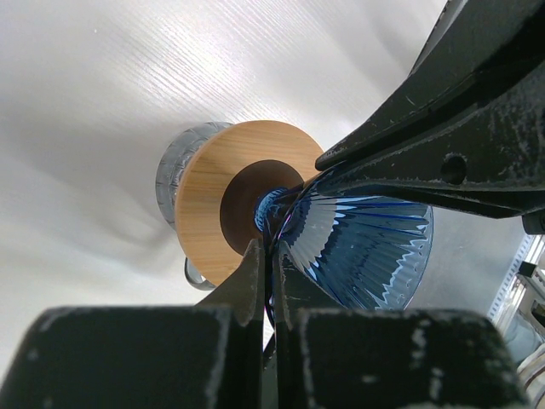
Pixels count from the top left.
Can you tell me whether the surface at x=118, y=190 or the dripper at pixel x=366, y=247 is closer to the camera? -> The dripper at pixel x=366, y=247
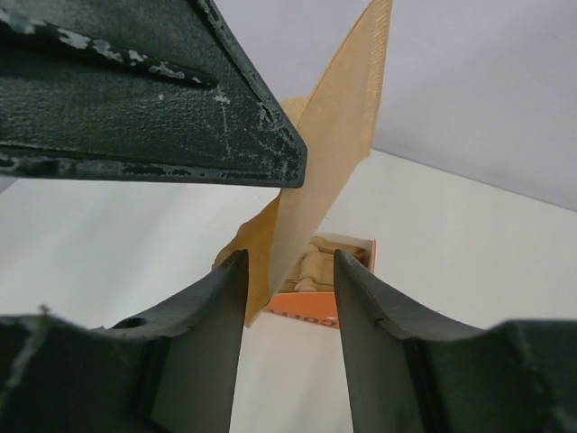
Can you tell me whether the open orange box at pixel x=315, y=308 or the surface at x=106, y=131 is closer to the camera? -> The surface at x=106, y=131
